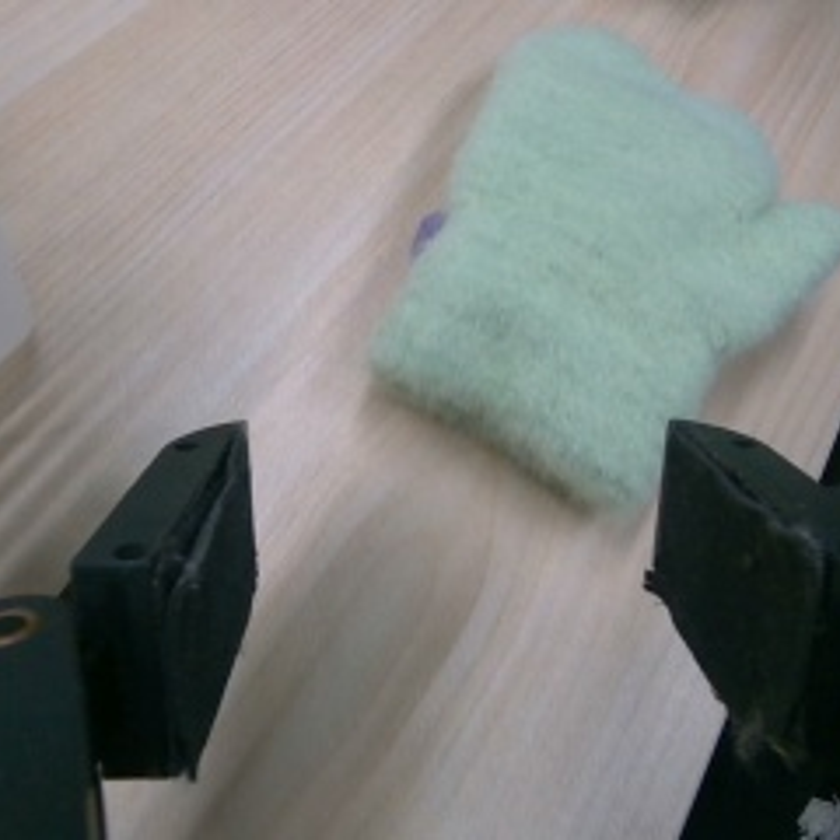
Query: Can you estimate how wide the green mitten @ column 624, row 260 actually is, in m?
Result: 0.06
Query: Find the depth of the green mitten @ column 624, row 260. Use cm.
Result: 15
